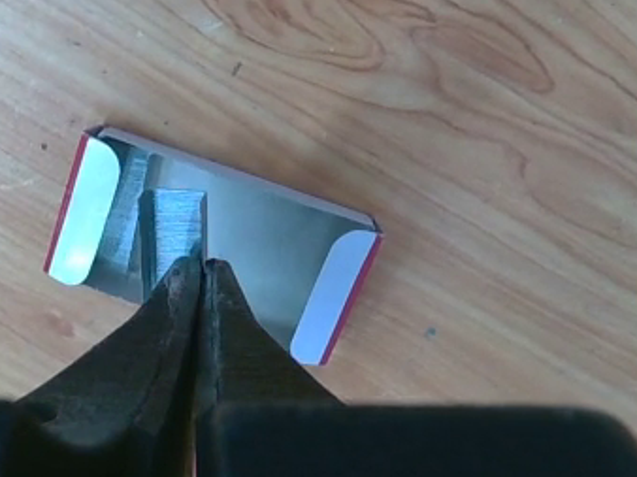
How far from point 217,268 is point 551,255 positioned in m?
0.088

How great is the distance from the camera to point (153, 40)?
0.522ft

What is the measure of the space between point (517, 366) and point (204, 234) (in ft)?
0.306

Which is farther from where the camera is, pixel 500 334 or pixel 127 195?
pixel 500 334

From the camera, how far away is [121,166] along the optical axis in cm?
16.2

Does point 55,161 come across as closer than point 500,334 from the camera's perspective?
Yes

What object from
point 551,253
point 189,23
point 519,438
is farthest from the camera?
point 551,253

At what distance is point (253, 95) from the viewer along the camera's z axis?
16.5cm

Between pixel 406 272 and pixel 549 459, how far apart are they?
0.152 metres

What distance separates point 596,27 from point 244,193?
85mm

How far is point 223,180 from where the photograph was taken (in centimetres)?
16.8

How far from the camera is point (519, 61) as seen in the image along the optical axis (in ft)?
0.536

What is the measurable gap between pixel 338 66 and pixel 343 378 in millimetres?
83

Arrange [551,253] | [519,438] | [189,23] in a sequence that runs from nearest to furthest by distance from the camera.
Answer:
1. [519,438]
2. [189,23]
3. [551,253]

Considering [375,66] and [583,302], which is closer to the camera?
[375,66]

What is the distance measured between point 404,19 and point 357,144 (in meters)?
0.030

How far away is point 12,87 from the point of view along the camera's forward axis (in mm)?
163

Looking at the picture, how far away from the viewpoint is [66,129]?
16.7 cm

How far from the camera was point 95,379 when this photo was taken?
8.5 centimetres

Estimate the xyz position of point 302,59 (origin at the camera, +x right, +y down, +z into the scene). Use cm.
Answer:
(-0.4, -4.0, 16.2)

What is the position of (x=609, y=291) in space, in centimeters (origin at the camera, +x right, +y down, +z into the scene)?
(7.0, 1.2, 18.9)

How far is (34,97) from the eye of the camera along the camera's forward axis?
0.164 metres

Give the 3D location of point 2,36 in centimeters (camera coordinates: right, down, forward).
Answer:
(-7.2, -4.6, 15.8)
